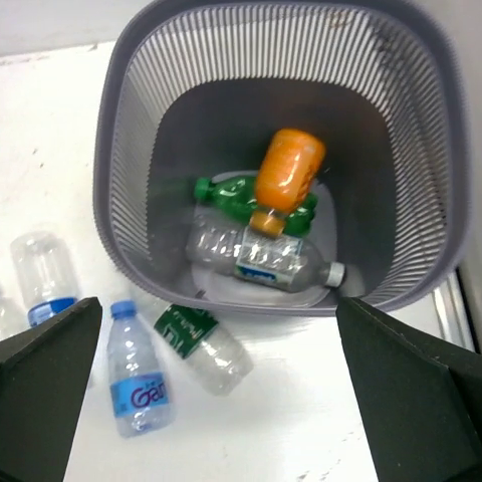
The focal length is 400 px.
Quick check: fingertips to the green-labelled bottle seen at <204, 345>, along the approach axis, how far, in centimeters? 14.3 centimeters
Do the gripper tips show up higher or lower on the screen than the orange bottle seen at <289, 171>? lower
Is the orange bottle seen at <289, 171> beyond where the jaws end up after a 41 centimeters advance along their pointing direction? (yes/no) no
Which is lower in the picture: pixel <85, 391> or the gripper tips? pixel <85, 391>
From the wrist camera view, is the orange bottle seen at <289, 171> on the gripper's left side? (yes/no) no
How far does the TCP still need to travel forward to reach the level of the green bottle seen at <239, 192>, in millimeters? 303 millimeters
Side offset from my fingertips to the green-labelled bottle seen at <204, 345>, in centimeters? 1.9 centimeters left
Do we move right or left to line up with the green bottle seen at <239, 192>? right
